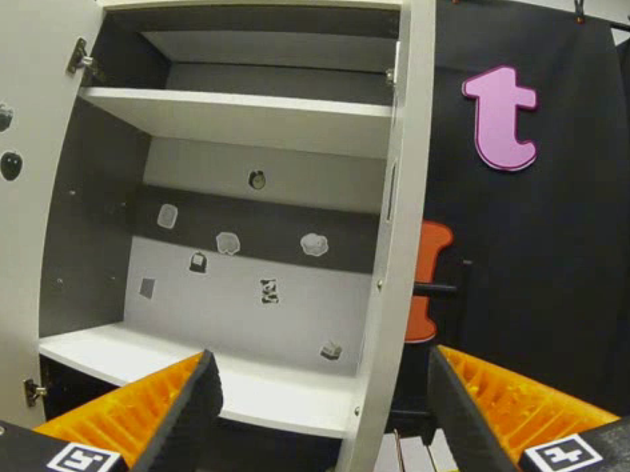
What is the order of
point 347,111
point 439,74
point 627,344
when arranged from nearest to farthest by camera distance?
point 347,111 → point 627,344 → point 439,74

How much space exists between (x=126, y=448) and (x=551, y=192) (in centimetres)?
98.7

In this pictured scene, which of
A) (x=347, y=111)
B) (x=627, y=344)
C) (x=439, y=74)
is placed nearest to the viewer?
(x=347, y=111)

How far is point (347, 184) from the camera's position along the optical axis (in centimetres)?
74.9

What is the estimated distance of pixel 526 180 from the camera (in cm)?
88.5

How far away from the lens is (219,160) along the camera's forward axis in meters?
0.786

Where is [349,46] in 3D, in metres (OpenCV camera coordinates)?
(0.055, -0.341, 0.619)

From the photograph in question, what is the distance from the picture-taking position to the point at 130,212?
2.509 ft

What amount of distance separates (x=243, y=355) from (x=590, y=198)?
838 mm

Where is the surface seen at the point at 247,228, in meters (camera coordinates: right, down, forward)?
(-0.121, -0.013, 0.770)

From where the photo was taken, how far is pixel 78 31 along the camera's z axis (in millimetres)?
503

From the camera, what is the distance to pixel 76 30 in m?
0.500

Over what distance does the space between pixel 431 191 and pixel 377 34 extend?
448 millimetres

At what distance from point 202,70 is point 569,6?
1.130m

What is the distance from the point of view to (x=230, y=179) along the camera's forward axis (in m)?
0.781

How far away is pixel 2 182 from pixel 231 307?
1.501ft

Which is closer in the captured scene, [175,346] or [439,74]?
[175,346]

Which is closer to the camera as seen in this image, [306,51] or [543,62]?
[306,51]

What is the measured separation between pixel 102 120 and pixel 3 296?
363mm

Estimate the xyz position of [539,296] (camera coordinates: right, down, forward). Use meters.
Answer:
(0.485, 0.171, 0.844)

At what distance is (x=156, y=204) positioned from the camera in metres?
0.795

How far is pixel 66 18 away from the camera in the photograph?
0.467 meters

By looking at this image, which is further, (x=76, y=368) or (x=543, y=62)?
(x=543, y=62)
